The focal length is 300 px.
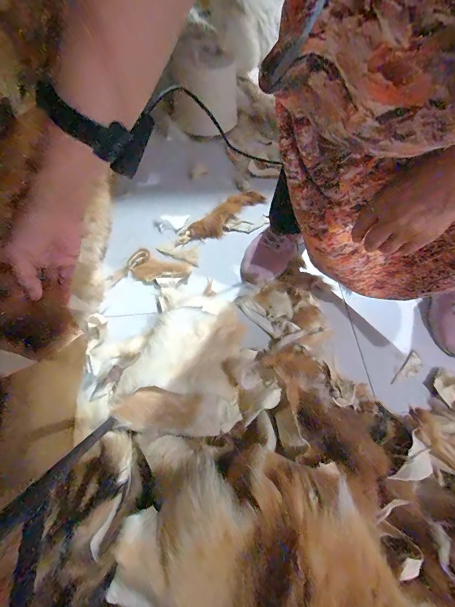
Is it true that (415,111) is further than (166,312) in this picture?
No

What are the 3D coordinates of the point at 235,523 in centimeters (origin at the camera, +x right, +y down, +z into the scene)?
(0.8, 21.0, 27.9)

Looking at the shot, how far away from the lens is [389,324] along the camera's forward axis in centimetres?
61.4

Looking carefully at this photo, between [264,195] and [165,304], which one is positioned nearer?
[165,304]

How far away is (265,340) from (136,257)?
33.2 cm

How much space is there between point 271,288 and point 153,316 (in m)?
0.246

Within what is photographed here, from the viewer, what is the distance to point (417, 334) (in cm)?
59.9

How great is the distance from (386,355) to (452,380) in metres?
0.118

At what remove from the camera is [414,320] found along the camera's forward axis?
0.606m

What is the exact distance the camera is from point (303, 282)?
649 mm

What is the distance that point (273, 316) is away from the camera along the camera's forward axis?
594mm

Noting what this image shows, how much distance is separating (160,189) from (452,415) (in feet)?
2.635

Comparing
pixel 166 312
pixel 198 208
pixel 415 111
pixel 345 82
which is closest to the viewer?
pixel 415 111

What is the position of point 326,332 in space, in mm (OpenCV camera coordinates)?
(196, 56, 583)

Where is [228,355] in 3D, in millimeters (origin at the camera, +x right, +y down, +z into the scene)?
(2, 84, 476)

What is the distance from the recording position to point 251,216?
0.743 m

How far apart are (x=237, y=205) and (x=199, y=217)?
9.9cm

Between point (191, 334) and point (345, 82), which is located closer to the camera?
point (345, 82)

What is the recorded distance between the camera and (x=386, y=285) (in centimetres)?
51.7

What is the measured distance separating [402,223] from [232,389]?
303mm

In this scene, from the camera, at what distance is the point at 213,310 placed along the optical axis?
0.567 metres

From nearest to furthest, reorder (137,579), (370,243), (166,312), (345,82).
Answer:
(345,82) → (137,579) → (370,243) → (166,312)

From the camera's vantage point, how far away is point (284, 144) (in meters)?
0.366
